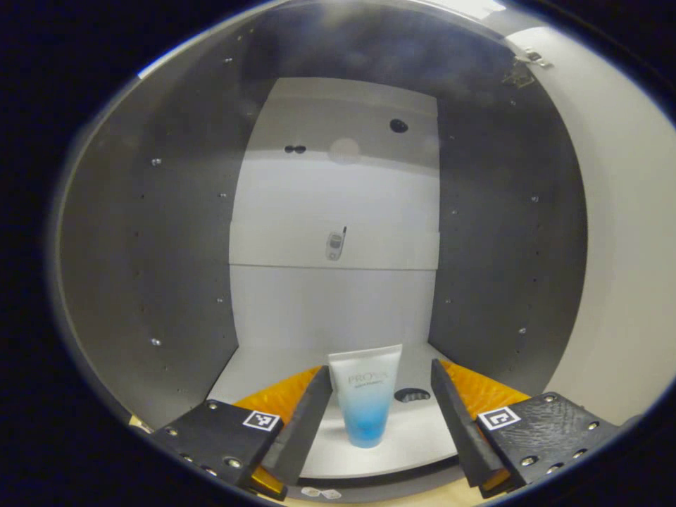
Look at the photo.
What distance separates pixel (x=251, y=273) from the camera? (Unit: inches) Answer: 13.9 inches
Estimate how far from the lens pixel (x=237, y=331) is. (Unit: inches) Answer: 14.0 inches
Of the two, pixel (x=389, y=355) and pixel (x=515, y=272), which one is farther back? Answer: pixel (x=515, y=272)
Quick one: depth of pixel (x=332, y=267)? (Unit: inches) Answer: 14.4 inches
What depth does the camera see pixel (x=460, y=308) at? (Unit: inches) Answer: 11.8 inches
